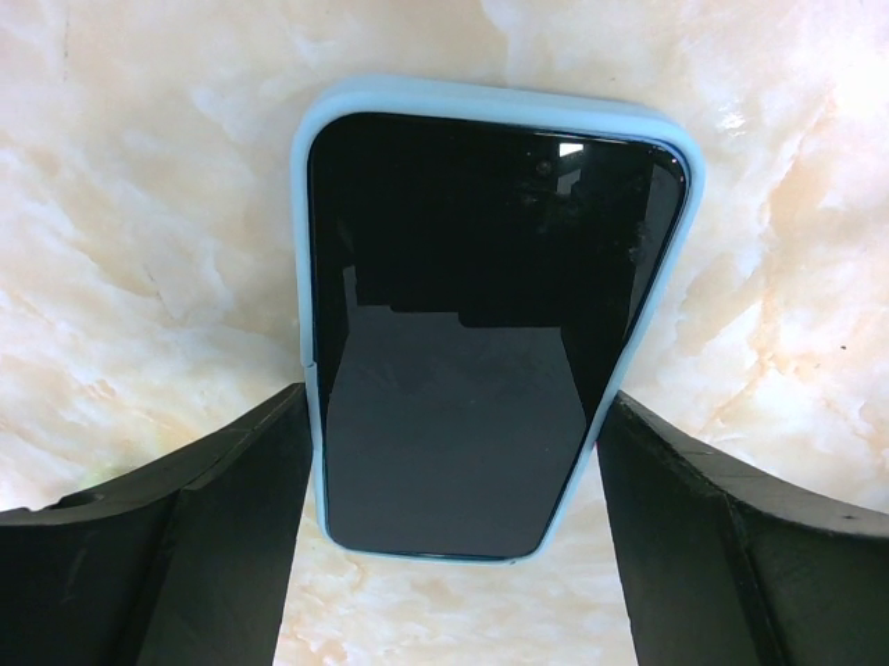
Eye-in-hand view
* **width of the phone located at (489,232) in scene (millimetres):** 74
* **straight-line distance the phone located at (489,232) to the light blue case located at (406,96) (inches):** 1.1
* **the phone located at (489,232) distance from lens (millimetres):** 103
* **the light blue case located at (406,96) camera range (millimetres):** 89
